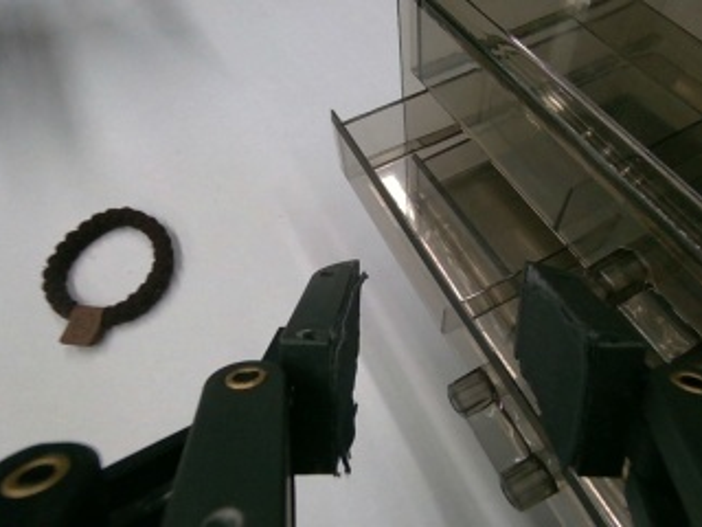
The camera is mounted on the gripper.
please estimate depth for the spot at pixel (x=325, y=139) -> 0.253 m
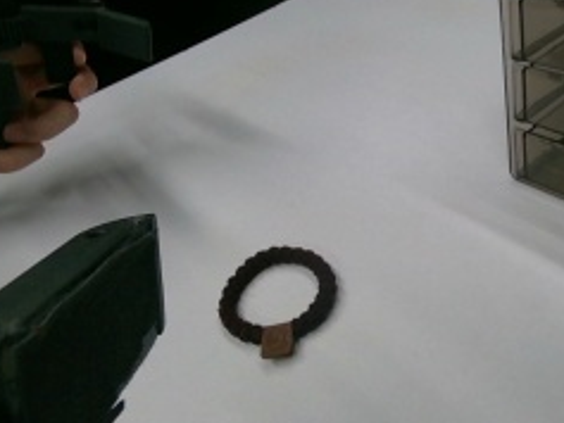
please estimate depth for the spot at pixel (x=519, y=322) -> 0.203 m
